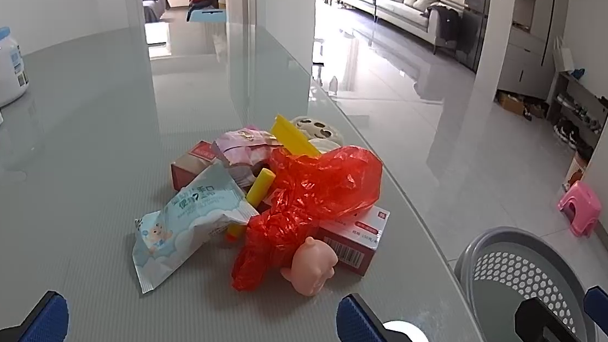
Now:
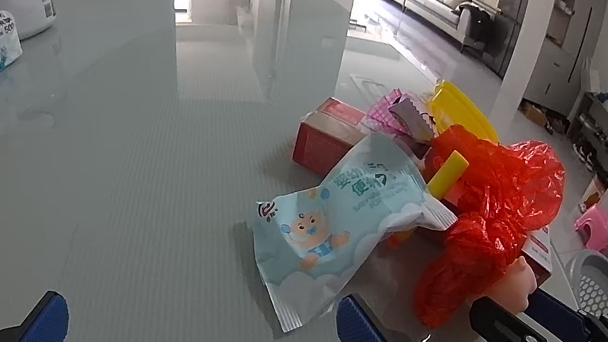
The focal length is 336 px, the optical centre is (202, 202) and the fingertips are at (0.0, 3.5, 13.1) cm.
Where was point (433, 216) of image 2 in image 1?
[241, 216]
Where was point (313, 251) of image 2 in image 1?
[155, 244]
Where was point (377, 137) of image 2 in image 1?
[215, 167]
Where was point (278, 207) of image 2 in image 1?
[144, 221]
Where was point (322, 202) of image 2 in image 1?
[165, 215]
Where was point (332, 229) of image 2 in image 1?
[166, 230]
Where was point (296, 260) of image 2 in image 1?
[147, 250]
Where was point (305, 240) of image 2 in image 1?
[154, 239]
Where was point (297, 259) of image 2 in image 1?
[147, 250]
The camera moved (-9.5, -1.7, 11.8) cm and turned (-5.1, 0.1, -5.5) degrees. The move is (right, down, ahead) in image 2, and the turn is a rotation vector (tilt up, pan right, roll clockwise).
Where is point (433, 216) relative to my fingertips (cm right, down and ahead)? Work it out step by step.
Same point in image 1: (241, 216)
Lens distortion: too large to triangulate
Depth ≈ 14.9 cm
Right of the camera ≈ 12.3 cm
Down from the camera ≈ 0.7 cm
Offset = (right, down, depth) - fingertips = (12.3, 0.7, 14.9) - (0.0, 3.5, 13.1) = (12.3, -2.8, 1.8) cm
Between the fingers? no
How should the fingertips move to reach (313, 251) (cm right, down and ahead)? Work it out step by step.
Same point in image 1: (155, 244)
Lens distortion: small
Corrected for the turn = (155, 244) rotated by (5.1, -0.1, 5.5) degrees = (152, 209)
Disparity in x = 152 - 313 = -161 px
Pixels from centre = 152 - 202 = -50 px
Depth = (focal length × move right - pixels from centre × move ahead) / disparity = (336 × (-9.5) - (-50) × 11.8) / (-161) = (-3192 - (-590)) / (-161) = -2602 / (-161) = 16.2 cm
Right of the camera ≈ 5.5 cm
Down from the camera ≈ 2.4 cm
Offset = (right, down, depth) - fingertips = (5.5, 2.4, 16.2) - (0.0, 3.5, 13.1) = (5.5, -1.1, 3.1) cm
Between the fingers? no
